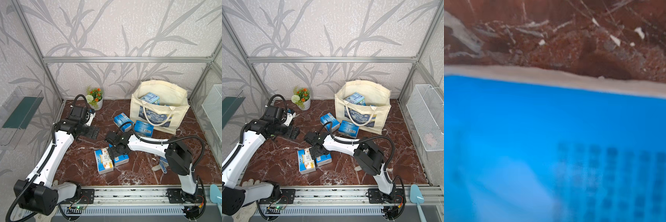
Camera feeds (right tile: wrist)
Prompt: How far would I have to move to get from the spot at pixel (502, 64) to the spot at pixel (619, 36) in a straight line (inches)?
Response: 2.2

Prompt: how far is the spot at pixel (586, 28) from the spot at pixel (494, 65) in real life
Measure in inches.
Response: 1.8

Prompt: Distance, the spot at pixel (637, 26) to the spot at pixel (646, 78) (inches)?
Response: 0.9

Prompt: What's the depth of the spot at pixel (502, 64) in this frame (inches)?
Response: 5.1

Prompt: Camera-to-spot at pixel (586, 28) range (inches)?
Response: 4.6

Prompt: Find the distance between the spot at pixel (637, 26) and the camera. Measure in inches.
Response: 4.4

